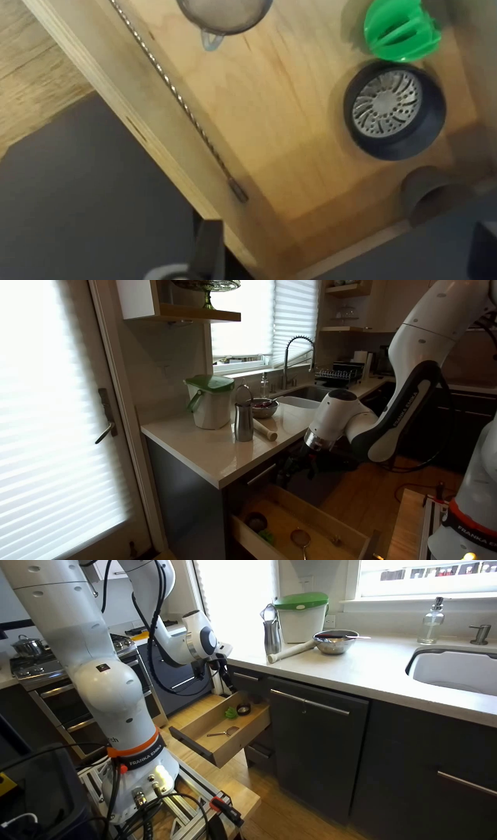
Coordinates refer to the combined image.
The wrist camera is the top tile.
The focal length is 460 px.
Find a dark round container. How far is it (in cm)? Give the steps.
Position in the image: (429, 123)
Opposite edges: (343, 105), (445, 118)
Span in the image = √((445 − 343)² + (118 − 105)²) = 103 px
Actual span ≈ 9.5 cm
Depth = focal length × actual span ÷ span in the image = 460 × 9.5 ÷ 103 = 42.4 cm
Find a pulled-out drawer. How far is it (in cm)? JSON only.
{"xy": [281, 119], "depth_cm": 42.5}
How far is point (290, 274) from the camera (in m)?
0.522
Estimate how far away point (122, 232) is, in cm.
46.6
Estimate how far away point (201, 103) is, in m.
0.403
